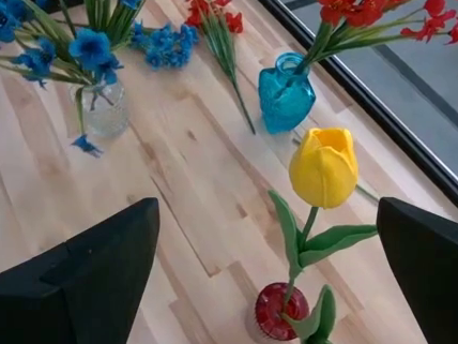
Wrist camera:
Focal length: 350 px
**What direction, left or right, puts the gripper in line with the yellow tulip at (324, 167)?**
right

